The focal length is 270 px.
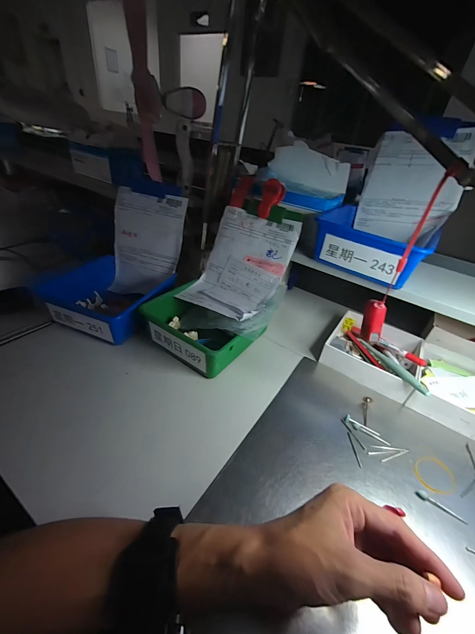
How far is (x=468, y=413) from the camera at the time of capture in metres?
0.345

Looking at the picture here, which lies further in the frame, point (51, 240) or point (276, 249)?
point (51, 240)

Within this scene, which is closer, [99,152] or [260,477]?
[260,477]

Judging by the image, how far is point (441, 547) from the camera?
0.257m

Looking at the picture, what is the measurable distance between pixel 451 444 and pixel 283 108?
2214 mm

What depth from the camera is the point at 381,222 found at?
0.492 m

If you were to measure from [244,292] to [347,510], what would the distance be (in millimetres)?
321

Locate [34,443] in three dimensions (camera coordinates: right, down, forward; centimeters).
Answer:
(-23.2, 14.5, 31.1)

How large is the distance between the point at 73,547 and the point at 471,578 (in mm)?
335

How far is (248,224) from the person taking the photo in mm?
466

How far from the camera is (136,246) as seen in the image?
523 mm

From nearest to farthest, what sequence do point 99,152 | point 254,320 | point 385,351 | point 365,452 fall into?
point 365,452
point 254,320
point 385,351
point 99,152

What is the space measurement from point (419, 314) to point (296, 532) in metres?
0.511

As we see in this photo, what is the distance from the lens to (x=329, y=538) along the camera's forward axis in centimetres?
17.7

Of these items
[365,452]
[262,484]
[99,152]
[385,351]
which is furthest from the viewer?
[99,152]

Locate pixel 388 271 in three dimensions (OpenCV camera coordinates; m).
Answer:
(0.206, -0.062, 0.371)

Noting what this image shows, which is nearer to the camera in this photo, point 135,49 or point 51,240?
point 135,49

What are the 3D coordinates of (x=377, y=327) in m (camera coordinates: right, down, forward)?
(0.155, 0.012, 0.303)

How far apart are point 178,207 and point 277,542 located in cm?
47.0

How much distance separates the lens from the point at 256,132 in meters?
1.933

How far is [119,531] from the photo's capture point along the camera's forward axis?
7.79 inches

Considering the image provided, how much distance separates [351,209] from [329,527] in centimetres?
49.4

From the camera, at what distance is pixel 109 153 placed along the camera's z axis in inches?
27.21
